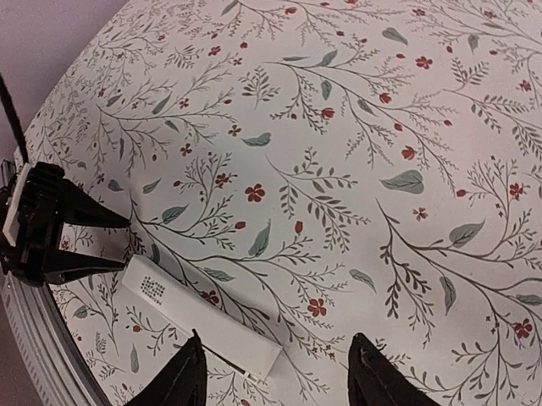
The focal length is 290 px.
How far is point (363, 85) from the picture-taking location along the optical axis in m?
0.237

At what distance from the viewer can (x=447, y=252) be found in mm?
179

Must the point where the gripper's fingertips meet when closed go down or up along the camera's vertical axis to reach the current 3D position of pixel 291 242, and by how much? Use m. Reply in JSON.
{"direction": "up", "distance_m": 0.021}

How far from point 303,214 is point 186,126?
0.159m

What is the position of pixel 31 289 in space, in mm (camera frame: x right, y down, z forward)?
(-361, 133, 315)

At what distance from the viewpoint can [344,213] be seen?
0.212 meters

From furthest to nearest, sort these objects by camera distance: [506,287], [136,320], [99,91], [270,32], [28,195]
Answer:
[99,91] > [270,32] > [136,320] > [506,287] > [28,195]

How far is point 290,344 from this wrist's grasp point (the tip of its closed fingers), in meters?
0.116

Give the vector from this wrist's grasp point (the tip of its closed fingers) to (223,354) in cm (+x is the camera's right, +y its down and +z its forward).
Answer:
(-3.5, 5.6, 8.8)

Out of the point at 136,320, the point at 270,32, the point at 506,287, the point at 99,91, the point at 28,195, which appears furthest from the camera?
the point at 99,91

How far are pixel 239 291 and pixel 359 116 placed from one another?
17.5 centimetres

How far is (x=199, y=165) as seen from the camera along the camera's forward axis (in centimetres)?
26.7

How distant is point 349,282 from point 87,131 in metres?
0.397

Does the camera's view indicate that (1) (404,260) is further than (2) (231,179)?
No

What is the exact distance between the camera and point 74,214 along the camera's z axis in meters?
0.236

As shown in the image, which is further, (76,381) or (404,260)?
(76,381)

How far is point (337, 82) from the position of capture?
0.246 metres

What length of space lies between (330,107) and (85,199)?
23.7cm

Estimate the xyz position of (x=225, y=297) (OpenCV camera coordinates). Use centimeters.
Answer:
(-3.7, 7.7, 22.2)

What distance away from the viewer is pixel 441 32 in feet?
0.746

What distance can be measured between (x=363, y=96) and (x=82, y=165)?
14.13 inches

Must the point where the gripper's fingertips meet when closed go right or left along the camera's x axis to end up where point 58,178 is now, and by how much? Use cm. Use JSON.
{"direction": "left", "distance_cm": 14.0}

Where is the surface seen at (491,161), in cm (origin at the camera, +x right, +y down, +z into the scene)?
(17.4, -3.2, 18.3)

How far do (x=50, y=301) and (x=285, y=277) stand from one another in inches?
13.06

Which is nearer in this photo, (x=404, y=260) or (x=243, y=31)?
(x=404, y=260)

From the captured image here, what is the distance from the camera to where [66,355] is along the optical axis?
261 millimetres

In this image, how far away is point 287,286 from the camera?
0.210 metres
